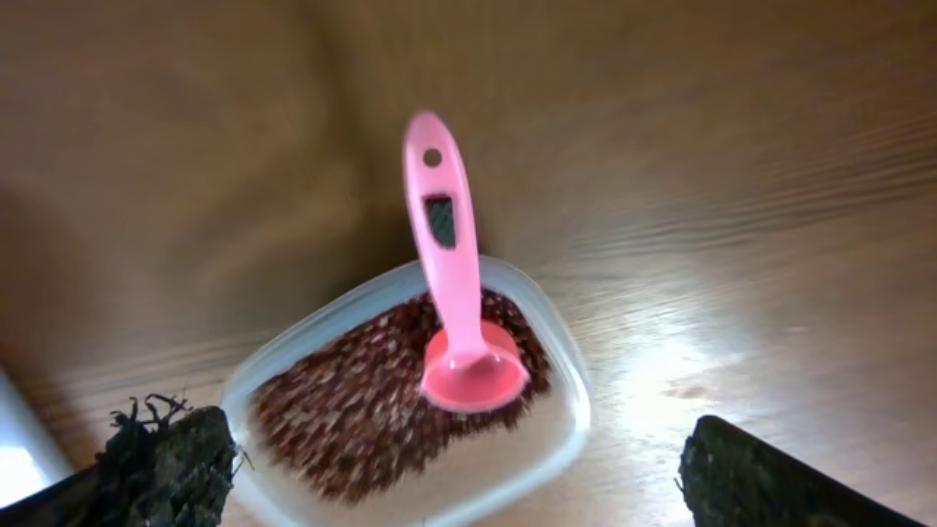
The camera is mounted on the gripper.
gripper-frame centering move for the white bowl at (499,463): Right: 1.7 centimetres; down: 11.2 centimetres.
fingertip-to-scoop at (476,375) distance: 12.4 centimetres.
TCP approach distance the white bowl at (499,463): 9.6 centimetres.
